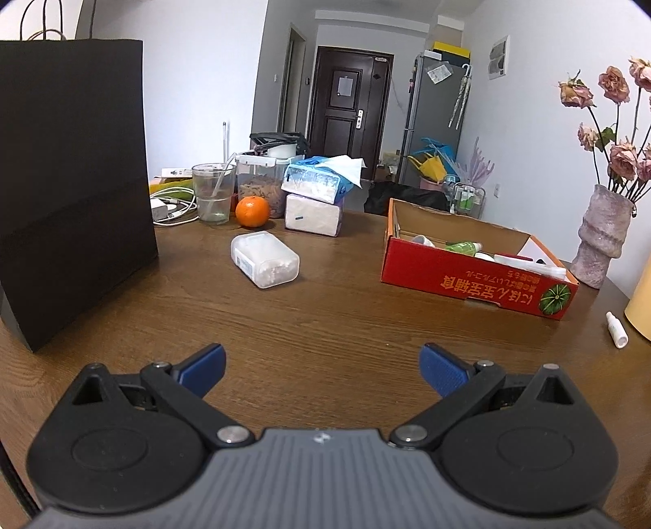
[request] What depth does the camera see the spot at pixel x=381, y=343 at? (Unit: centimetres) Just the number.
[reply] 32
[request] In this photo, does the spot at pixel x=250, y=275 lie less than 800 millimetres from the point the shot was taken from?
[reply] Yes.
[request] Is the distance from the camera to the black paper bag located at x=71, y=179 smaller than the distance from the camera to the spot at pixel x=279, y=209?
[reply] Yes.
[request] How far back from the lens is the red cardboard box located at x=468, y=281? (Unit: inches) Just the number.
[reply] 16
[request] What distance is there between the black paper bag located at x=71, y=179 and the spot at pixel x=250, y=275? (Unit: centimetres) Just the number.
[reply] 26
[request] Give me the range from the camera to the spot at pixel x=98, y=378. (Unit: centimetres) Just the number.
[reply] 7
